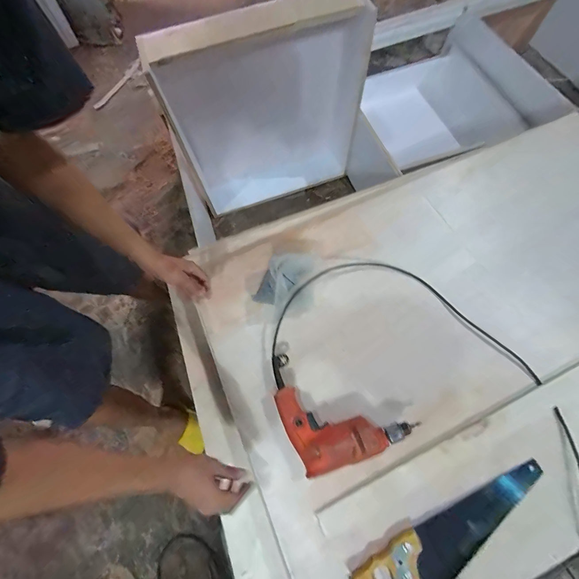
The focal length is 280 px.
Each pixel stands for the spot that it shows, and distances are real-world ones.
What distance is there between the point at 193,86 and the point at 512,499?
1904 mm

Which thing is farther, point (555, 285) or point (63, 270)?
point (555, 285)

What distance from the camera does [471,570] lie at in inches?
19.05

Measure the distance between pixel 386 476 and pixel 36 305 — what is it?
29.55 inches

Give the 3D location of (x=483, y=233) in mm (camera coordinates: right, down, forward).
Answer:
(700, -202, 1016)

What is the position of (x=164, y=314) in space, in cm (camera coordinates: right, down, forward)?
(-48.2, 9.7, 108.8)

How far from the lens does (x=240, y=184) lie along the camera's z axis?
156.5 cm

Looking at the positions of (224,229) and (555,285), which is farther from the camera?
(224,229)

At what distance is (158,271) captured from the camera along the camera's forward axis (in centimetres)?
52.2

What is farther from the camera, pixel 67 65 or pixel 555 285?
pixel 67 65

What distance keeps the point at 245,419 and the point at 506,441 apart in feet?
1.705

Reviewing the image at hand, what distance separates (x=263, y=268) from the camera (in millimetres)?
721

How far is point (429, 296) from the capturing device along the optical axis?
661mm

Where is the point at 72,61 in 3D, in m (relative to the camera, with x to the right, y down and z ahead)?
(-1.301, -1.370, 1.688)

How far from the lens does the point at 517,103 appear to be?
1.104 meters

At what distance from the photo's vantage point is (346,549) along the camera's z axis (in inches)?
19.92

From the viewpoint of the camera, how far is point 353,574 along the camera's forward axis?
489 mm

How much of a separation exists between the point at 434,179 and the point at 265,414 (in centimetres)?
103.0

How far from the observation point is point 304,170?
1403 mm

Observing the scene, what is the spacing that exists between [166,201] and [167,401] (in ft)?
2.943

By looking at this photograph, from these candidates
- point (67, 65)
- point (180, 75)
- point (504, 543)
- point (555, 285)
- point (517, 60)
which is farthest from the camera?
point (67, 65)

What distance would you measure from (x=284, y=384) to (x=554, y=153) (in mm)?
967

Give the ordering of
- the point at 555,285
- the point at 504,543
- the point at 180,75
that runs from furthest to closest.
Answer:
1. the point at 180,75
2. the point at 555,285
3. the point at 504,543
